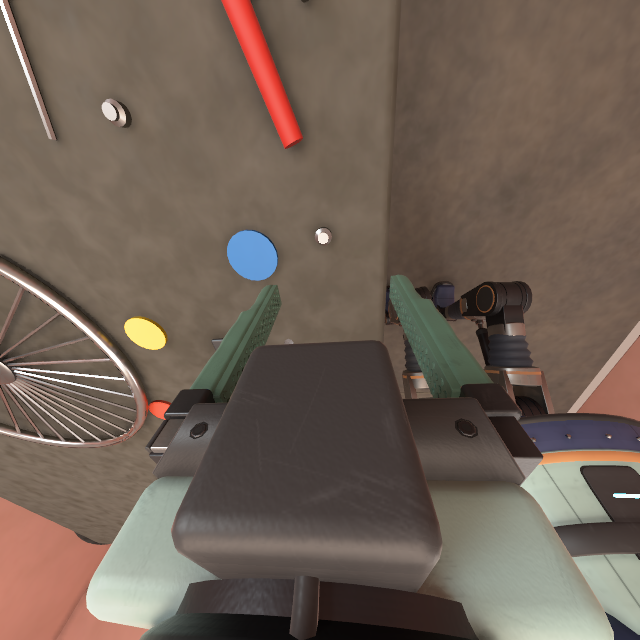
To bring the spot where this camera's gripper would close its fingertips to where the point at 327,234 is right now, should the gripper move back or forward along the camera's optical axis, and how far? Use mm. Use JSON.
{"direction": "forward", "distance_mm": 116}

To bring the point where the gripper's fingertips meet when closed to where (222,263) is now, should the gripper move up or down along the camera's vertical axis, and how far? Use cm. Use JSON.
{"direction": "up", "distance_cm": 6.0}

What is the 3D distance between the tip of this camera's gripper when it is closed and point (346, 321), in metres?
0.206

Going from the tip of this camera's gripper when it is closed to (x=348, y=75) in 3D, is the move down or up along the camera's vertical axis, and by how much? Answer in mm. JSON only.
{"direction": "up", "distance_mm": 211}

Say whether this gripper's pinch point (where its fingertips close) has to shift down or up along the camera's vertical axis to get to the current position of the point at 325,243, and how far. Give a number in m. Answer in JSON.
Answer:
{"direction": "up", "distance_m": 0.077}

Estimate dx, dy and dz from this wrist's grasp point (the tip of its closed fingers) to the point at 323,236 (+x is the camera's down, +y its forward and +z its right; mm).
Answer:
(-83, 116, -6)

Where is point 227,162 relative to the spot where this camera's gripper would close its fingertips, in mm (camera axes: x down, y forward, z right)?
(-159, 92, -116)

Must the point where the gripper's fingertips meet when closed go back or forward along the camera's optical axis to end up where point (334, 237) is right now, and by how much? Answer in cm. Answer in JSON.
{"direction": "forward", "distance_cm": 13.0}

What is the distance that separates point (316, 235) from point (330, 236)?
0.059 feet

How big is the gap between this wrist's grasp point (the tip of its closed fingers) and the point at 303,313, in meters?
0.201

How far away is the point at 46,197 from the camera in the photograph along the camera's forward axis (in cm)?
29.0

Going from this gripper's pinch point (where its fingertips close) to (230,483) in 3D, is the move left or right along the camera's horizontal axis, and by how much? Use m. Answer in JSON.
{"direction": "left", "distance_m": 0.021}

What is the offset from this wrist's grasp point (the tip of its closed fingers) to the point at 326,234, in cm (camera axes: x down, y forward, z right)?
(-8.5, 11.4, -0.2)

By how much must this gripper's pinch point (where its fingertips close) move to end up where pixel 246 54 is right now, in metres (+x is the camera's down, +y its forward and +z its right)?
(-0.212, 0.032, -0.075)

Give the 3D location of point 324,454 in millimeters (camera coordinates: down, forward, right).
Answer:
(18, 31, 1)

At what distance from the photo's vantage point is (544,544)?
1.41 inches

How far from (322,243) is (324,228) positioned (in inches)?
0.72

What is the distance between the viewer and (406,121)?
0.798m

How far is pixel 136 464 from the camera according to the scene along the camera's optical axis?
0.706m

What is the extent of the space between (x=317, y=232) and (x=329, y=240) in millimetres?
18
